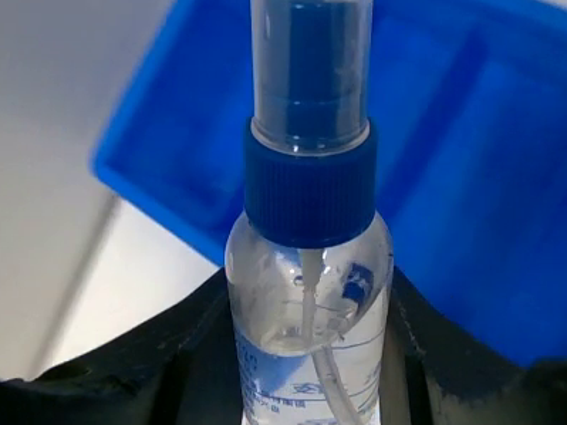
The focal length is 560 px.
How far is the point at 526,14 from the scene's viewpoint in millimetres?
257

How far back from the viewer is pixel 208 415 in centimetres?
9.5

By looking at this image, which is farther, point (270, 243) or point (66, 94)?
point (66, 94)

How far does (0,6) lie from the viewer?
321 millimetres

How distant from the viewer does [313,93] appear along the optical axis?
0.281 ft

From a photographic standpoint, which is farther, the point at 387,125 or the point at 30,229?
the point at 30,229

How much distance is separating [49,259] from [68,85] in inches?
5.01

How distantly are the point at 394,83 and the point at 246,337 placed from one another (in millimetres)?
291

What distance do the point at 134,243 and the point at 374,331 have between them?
1.206ft

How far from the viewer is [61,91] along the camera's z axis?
37.4 cm

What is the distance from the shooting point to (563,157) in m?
0.31

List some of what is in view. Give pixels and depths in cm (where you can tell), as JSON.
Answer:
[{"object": "blue four-compartment tray", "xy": [564, 194], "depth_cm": 30.7}, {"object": "clear spray bottle", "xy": [309, 350]}]

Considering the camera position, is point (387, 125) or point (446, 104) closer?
point (446, 104)

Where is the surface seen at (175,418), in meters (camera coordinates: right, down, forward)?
(-0.015, 0.028, 0.077)

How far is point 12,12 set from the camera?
0.33 meters

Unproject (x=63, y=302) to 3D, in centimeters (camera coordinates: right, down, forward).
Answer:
(-16.9, 6.9, 44.7)

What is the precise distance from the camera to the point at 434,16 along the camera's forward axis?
12.86 inches

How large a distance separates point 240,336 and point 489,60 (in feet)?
0.94
